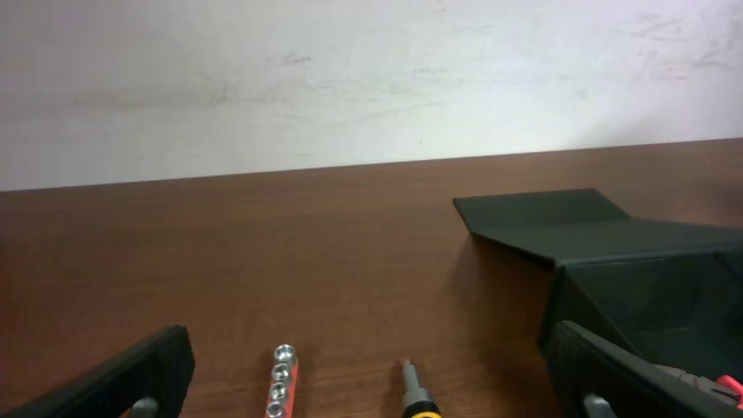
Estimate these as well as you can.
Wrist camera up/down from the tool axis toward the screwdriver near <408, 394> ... down
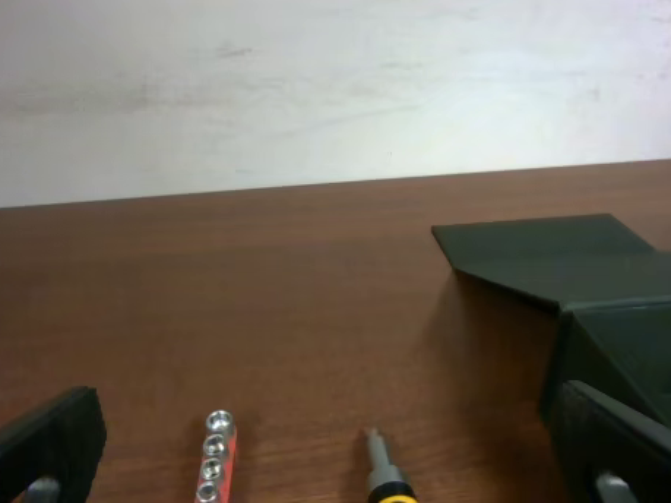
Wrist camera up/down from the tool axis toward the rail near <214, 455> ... down
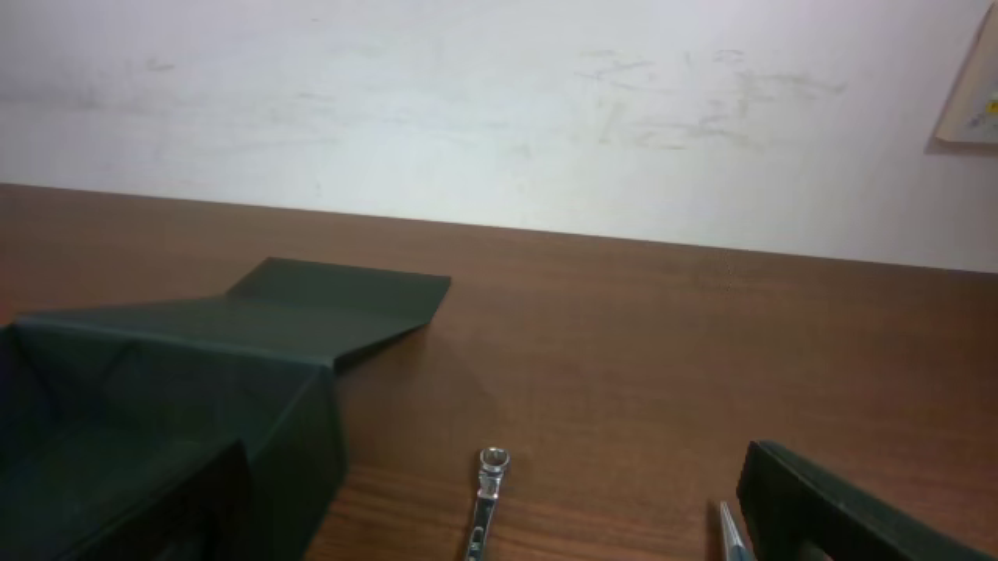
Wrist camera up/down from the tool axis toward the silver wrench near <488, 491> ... down
